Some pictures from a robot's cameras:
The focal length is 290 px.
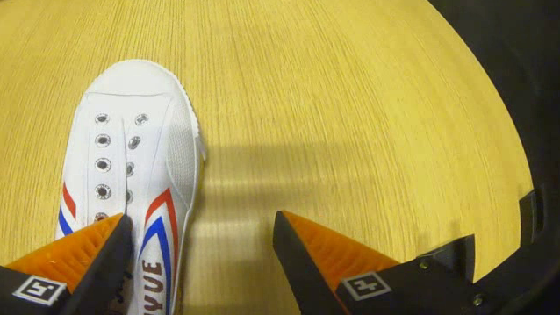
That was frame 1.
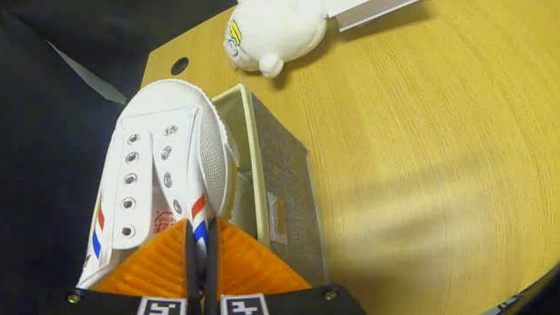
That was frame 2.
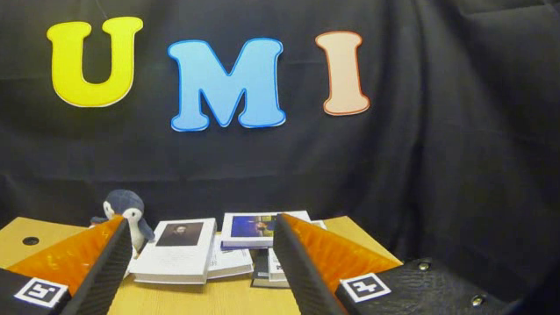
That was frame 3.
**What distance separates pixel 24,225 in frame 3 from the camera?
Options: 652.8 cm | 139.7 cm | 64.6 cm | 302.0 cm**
64.6 cm

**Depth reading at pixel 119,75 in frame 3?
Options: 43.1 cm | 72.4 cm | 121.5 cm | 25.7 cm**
72.4 cm

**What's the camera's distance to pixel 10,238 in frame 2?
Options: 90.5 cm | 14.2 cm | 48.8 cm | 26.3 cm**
48.8 cm

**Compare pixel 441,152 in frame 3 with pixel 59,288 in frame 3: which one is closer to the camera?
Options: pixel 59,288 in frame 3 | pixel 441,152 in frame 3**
pixel 59,288 in frame 3

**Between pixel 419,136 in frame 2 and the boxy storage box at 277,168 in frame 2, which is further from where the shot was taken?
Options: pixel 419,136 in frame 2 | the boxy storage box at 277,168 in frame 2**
pixel 419,136 in frame 2

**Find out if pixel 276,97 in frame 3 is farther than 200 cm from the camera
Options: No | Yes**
No

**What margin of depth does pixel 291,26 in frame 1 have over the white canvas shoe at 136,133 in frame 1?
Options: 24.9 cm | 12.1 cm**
12.1 cm

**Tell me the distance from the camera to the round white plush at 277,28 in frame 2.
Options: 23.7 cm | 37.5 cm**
37.5 cm

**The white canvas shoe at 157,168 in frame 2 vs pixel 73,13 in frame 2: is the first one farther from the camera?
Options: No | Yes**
No

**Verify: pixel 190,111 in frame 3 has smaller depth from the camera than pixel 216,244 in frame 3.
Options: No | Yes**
No

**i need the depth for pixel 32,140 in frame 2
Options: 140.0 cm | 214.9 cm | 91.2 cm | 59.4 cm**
59.4 cm

